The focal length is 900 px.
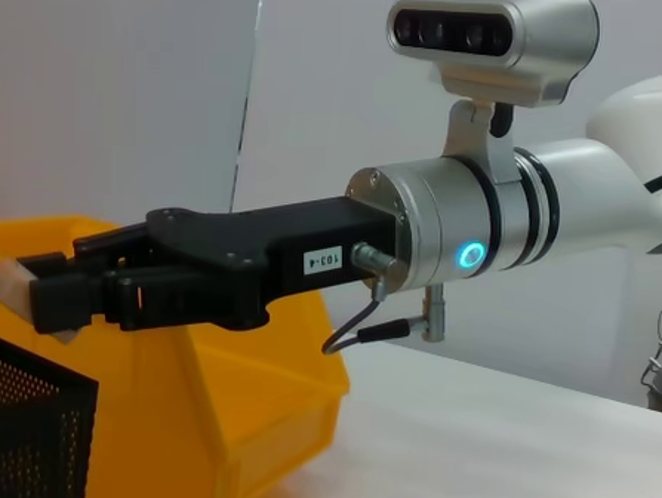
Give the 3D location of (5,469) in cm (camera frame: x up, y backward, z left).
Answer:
(-7.5, -31.4, 11.1)

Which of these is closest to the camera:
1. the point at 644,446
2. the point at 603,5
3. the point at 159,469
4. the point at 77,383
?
the point at 77,383

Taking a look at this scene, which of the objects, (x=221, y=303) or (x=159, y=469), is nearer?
(x=221, y=303)

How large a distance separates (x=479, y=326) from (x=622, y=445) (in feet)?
0.714

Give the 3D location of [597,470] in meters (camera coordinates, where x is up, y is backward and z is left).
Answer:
(-0.157, -0.647, -0.189)

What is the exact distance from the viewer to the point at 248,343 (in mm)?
560

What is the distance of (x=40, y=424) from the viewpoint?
0.324 m

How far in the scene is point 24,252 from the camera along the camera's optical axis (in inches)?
22.44

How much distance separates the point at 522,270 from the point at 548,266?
0.026 m

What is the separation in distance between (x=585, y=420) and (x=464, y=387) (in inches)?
4.04

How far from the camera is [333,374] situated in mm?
541

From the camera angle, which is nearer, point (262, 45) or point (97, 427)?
point (97, 427)

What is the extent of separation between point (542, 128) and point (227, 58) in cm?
31.2

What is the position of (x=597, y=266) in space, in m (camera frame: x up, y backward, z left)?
(-0.016, -0.852, -0.251)

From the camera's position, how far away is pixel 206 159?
880 millimetres

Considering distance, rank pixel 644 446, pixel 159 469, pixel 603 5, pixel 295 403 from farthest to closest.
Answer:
pixel 603 5 → pixel 644 446 → pixel 295 403 → pixel 159 469

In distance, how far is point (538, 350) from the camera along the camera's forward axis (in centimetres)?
87.8

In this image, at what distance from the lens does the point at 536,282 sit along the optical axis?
871 mm

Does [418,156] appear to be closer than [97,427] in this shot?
No

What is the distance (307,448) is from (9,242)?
0.222 meters

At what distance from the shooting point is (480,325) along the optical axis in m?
0.892

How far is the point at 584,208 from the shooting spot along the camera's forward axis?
0.443 meters

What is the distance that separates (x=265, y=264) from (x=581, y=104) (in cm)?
56.1
